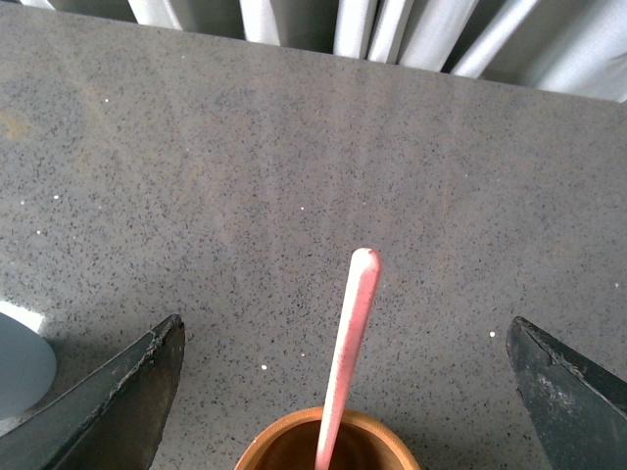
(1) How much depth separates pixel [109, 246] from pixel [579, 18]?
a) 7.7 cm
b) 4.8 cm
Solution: b) 4.8 cm
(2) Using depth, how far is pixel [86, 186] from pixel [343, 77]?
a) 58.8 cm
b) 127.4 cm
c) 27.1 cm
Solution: c) 27.1 cm
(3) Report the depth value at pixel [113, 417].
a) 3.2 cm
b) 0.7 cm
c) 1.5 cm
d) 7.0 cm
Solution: d) 7.0 cm
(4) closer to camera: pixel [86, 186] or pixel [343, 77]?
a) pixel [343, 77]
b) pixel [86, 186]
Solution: b) pixel [86, 186]
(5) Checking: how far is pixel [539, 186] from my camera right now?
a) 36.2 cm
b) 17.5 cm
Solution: a) 36.2 cm
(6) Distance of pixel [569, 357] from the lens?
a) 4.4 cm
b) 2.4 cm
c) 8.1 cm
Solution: c) 8.1 cm
